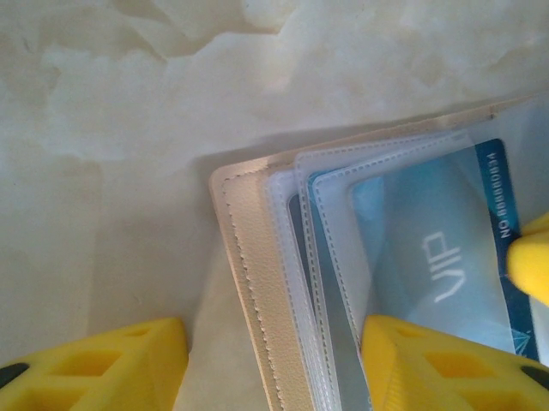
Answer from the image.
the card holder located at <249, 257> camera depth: 0.098 m
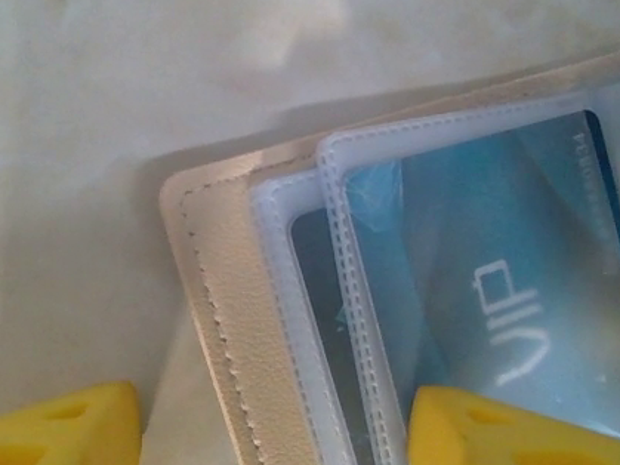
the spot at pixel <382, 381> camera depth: 0.100 m
